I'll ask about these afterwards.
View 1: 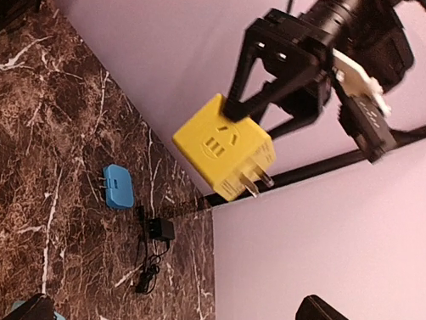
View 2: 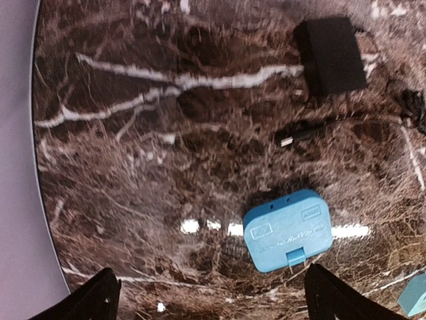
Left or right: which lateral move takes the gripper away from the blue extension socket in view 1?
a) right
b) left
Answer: a
